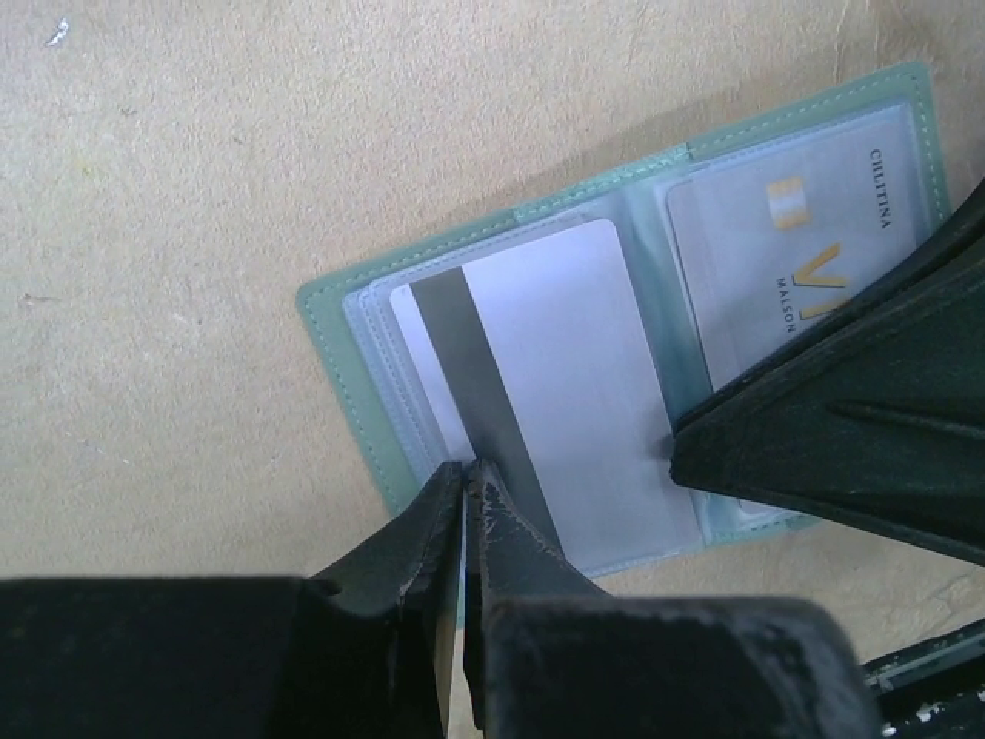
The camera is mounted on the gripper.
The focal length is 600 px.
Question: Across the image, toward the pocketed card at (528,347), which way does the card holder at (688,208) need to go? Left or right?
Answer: Left

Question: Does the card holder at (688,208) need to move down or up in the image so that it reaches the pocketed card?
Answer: Down

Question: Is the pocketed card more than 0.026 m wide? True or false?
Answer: True

